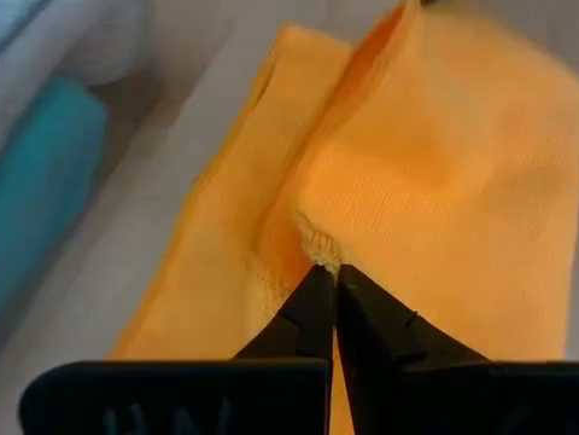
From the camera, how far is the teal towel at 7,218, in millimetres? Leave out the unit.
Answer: 134
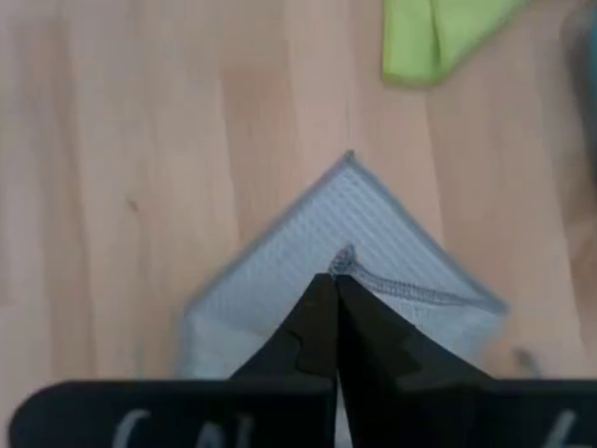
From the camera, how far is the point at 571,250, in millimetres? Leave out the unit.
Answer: 287
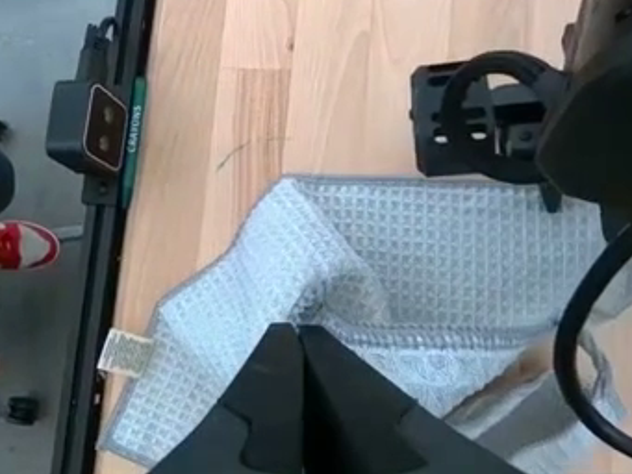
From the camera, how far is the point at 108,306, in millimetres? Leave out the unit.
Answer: 368
